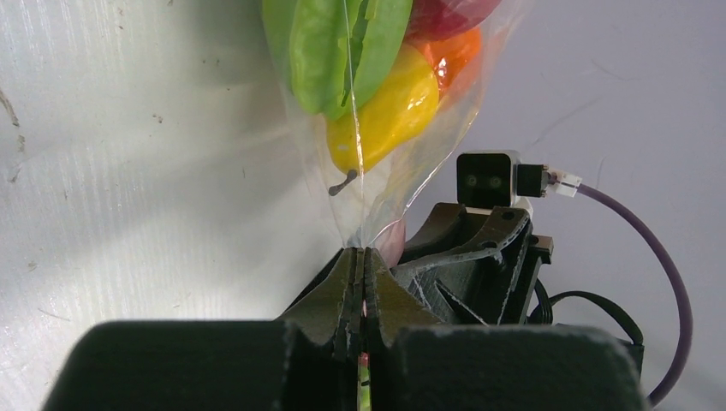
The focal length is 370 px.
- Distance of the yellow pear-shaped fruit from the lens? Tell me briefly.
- The depth of the yellow pear-shaped fruit is 16.6cm.
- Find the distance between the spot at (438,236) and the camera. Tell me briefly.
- The distance between the lens and the spot at (438,236) is 22.4cm.
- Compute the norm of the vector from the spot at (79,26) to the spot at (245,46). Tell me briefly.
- The direct distance between the spot at (79,26) and the spot at (245,46) works out to 8.9cm.
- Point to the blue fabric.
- I'd need a view that shows the blue fabric, and this one doesn't.
